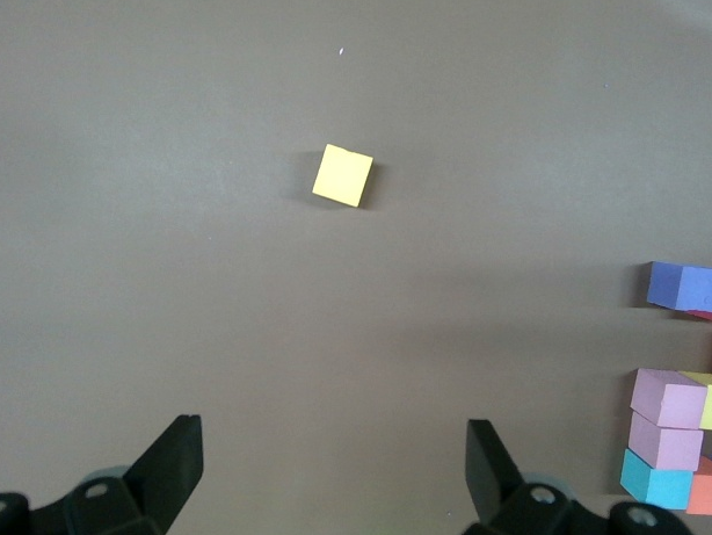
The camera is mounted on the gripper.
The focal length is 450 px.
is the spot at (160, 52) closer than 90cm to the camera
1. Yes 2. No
1
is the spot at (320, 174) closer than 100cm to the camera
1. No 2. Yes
2
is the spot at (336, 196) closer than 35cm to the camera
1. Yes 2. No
2
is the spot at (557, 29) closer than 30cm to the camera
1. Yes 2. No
2
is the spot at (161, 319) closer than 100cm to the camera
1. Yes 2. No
1
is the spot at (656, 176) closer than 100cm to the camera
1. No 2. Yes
2
